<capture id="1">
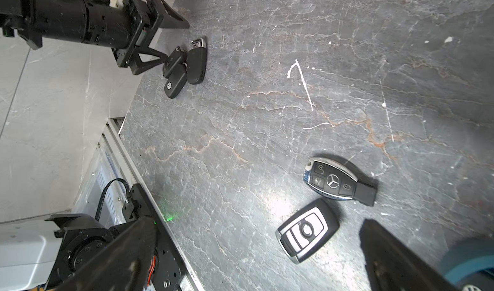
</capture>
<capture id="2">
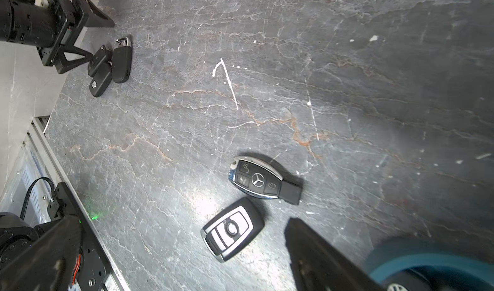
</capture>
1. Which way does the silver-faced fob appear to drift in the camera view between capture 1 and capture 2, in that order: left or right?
left
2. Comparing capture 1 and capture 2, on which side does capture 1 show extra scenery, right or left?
left
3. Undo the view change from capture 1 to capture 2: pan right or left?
left
